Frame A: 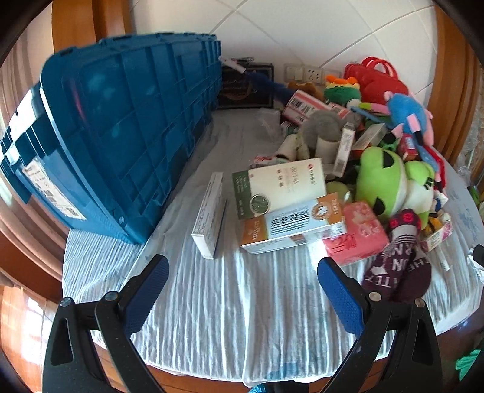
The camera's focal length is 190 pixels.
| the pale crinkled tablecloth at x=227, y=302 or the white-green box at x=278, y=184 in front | the pale crinkled tablecloth |
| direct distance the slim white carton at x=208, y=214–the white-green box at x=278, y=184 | 11 centimeters |
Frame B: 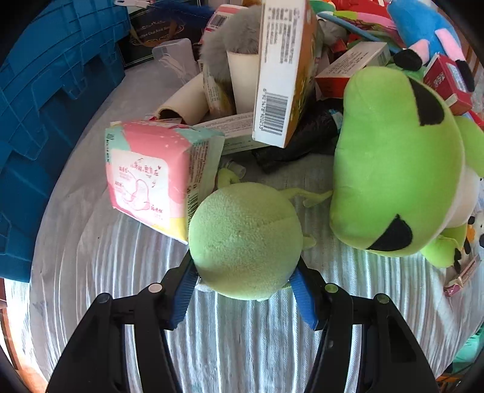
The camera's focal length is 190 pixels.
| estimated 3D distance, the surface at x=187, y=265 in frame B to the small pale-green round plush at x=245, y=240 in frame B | 3 centimeters |
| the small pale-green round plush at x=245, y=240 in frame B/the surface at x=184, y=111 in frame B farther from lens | the surface at x=184, y=111 in frame B |
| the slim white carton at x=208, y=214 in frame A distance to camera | 24 centimeters |
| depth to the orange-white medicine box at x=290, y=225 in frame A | 23 centimeters |
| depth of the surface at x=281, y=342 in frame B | 10 centimeters |
